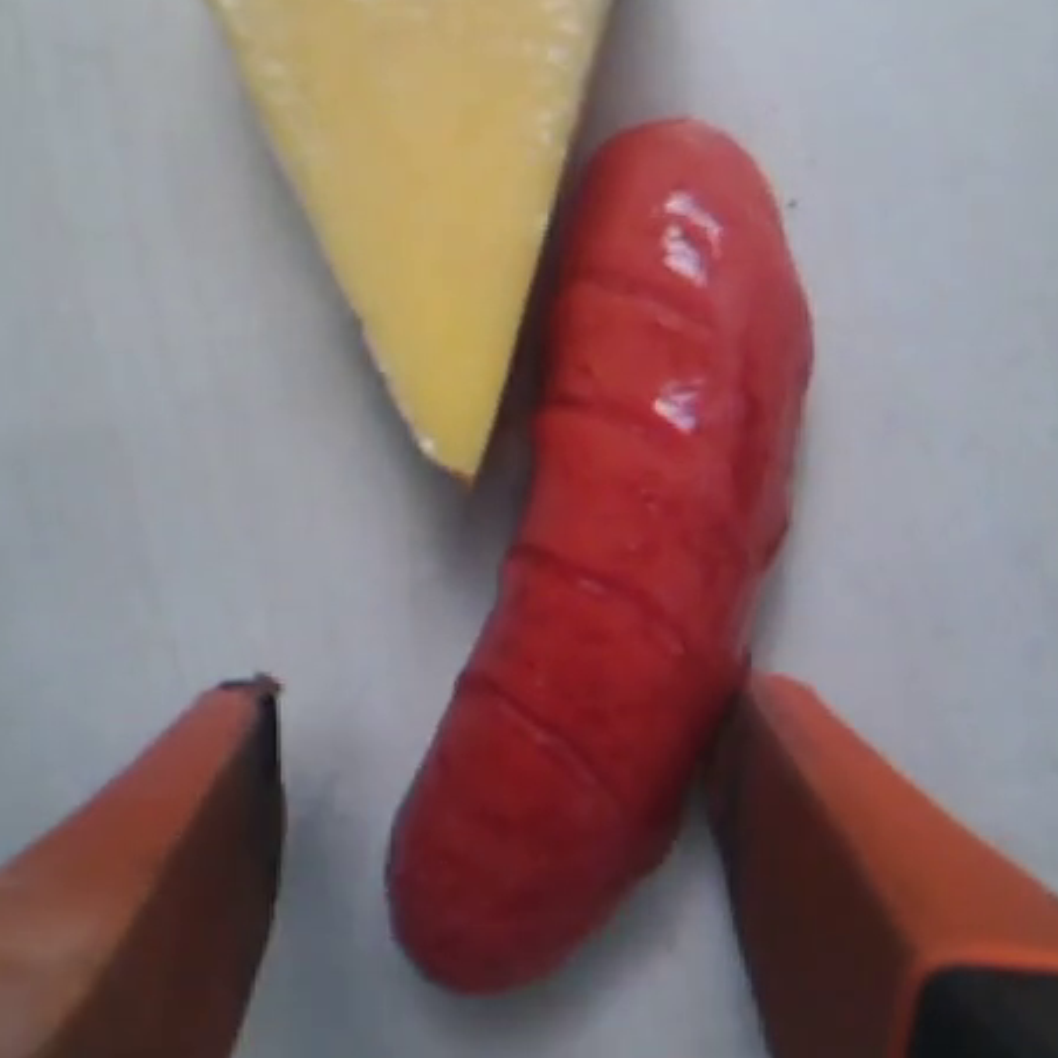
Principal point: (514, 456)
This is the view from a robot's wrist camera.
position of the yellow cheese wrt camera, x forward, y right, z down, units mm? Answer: (101, -8, -28)
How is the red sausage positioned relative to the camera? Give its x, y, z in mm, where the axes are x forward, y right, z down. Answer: (109, 11, 11)
